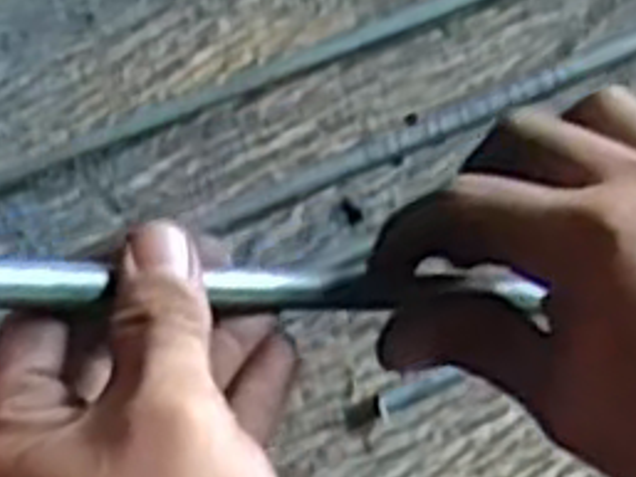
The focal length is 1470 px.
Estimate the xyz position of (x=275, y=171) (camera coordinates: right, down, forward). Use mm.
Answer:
(-22, -35, 779)

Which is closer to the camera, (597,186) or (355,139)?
(597,186)

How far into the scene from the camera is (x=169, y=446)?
12.10 inches

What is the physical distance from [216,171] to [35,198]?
9.7cm

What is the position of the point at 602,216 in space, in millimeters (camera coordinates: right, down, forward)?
(68, -5, 359)

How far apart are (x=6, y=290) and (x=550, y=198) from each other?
5.26 inches

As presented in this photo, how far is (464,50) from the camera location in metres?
0.82

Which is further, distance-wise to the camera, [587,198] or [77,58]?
[77,58]

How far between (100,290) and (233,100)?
467 millimetres

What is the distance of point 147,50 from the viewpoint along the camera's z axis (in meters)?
0.82

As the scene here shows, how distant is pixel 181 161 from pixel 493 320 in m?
0.41

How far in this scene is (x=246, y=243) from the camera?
2.486 ft

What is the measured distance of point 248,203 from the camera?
30.25 inches

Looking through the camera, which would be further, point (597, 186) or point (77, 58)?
point (77, 58)

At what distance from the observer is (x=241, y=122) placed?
0.80 metres

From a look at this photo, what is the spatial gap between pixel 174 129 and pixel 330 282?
41.5 cm

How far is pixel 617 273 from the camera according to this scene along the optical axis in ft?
1.17

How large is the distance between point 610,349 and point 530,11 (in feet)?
1.66

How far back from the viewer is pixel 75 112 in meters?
0.80

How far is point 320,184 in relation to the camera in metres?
0.78

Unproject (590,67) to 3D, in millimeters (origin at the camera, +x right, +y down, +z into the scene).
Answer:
(147, -92, 816)
